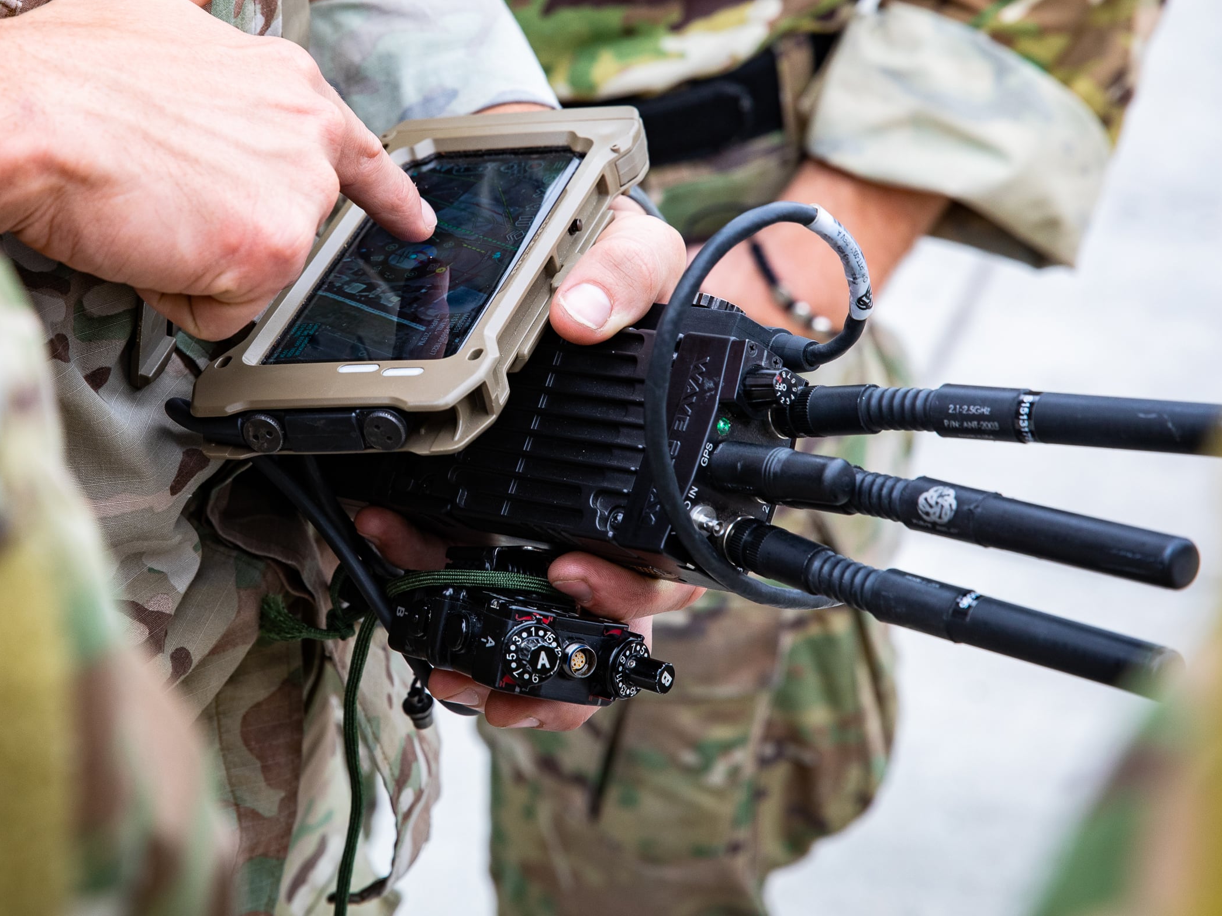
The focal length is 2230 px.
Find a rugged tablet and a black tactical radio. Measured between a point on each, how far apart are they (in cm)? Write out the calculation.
Rugged tablet: pixel (425, 294), depth ≈ 69.0 cm
Black tactical radio: pixel (694, 487), depth ≈ 63.1 cm
Gap across the image ≈ 9.4 cm
Depth gap = 69.0 - 63.1 = 5.9 cm
Total distance = √(gap across the image² + depth gap²) = √(9.4² + 5.9²) = 11.1 cm
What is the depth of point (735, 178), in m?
1.025
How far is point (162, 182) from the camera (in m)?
0.608
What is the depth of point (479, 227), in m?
0.704
